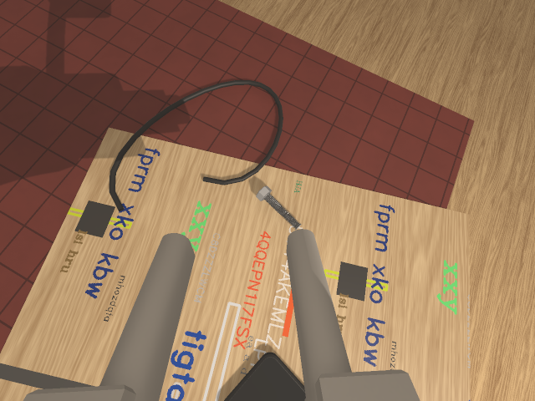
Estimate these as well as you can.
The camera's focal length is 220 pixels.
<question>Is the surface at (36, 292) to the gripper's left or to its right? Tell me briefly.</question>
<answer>Should be left.</answer>
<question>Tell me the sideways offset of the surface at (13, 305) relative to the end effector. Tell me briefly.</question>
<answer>Looks like 23.4 centimeters to the left.</answer>
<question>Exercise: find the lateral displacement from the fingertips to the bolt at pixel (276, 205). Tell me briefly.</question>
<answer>2.8 centimeters to the right, roughly.</answer>
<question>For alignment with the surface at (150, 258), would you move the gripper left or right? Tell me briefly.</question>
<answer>It's left for the surface at (150, 258).</answer>
